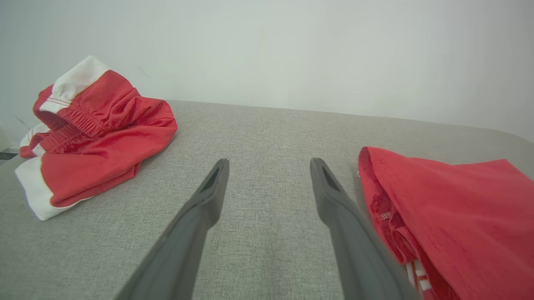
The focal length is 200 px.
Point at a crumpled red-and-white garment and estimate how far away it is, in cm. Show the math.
Location: (100, 137)
Endpoints: (48, 87), (119, 184)
Apparent size = √((119 - 48)² + (184 - 87)²) = 120 px
Actual size ≈ 12.8 cm
Depth = focal length × actual size / apparent size = 200 × 12.8 / 120 = 21.3 cm
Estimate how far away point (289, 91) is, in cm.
58.7
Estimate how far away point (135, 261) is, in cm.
15.9
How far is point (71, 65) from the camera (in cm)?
53.4
